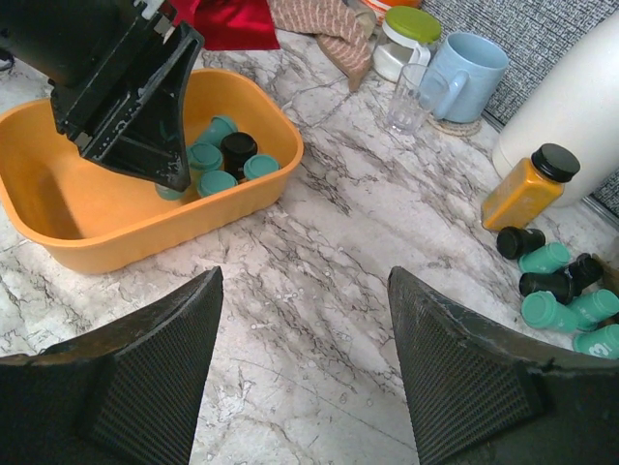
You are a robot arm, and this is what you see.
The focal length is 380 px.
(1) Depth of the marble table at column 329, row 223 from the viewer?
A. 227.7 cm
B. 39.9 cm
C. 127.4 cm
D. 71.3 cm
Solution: B.
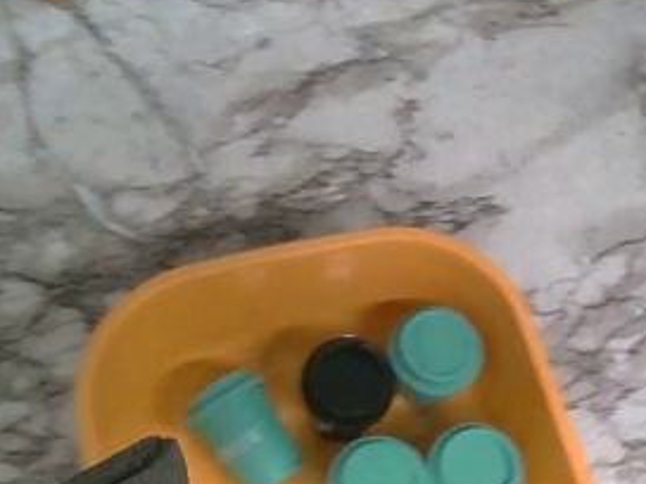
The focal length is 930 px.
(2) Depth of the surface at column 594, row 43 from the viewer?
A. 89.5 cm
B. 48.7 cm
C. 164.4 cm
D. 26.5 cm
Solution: B.
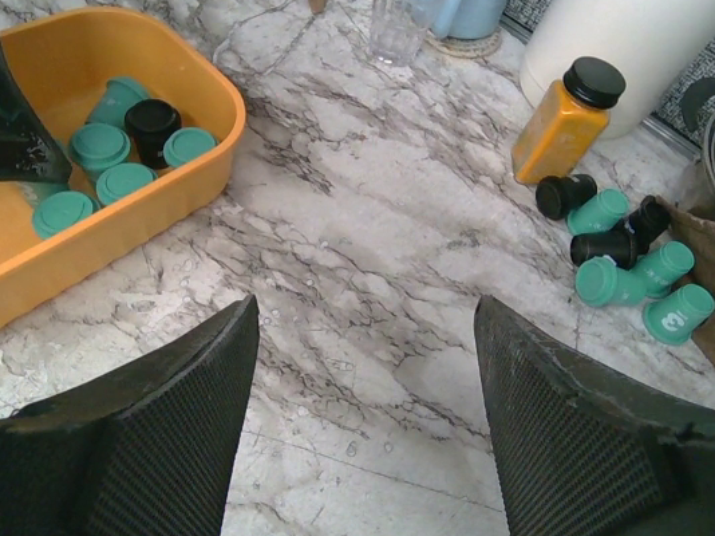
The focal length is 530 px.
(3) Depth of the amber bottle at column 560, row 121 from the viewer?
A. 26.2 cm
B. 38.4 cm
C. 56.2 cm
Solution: B.
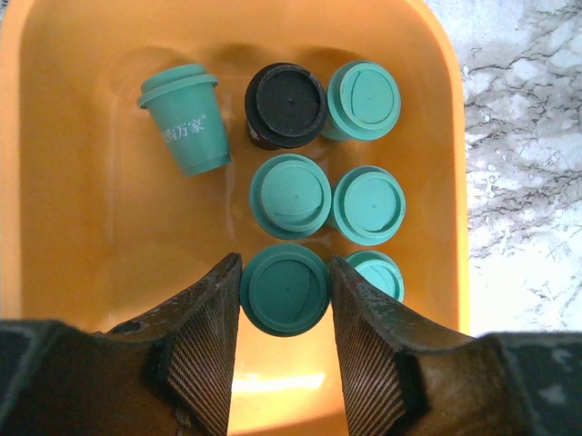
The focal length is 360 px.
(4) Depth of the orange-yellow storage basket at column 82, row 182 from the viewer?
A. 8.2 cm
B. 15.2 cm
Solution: B.
